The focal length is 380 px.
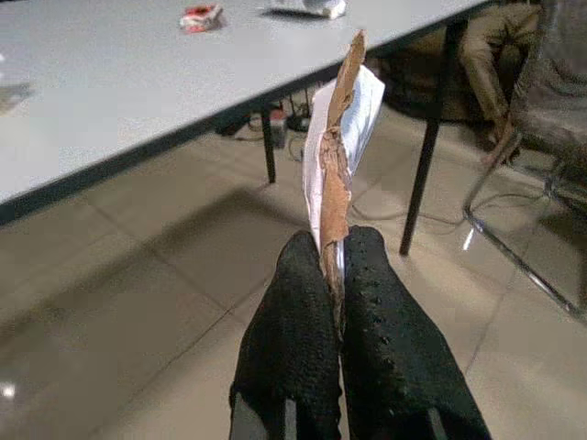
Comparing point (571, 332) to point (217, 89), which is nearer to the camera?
point (217, 89)

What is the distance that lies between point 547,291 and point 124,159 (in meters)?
1.146

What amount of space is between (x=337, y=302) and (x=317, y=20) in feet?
1.676

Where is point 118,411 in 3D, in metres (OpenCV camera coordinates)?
(-0.387, 0.406, 0.792)

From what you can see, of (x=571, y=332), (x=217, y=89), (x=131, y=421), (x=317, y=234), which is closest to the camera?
(x=317, y=234)

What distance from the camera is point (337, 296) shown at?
73mm

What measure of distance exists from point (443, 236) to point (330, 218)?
1.202 m

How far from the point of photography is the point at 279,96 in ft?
1.099

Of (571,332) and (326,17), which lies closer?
(326,17)

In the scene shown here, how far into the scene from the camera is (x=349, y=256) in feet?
0.259

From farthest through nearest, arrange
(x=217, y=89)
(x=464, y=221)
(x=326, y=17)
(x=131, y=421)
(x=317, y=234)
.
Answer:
1. (x=464, y=221)
2. (x=131, y=421)
3. (x=326, y=17)
4. (x=217, y=89)
5. (x=317, y=234)

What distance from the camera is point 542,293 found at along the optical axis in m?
1.043

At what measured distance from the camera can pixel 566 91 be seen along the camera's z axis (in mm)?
943

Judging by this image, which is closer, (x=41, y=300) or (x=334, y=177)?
(x=334, y=177)

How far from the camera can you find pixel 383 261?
77 millimetres

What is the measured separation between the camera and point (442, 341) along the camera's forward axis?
6.2cm

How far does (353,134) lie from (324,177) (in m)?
0.020

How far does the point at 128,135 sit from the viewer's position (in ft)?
0.864

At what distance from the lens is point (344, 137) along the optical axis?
0.101m

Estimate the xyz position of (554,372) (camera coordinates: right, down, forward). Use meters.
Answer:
(0.600, 0.354, 0.874)

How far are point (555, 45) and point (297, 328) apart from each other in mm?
1097

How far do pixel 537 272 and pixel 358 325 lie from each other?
1.252 meters

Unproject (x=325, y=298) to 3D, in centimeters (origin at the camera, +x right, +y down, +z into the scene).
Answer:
(0.5, 1.4, 7.0)
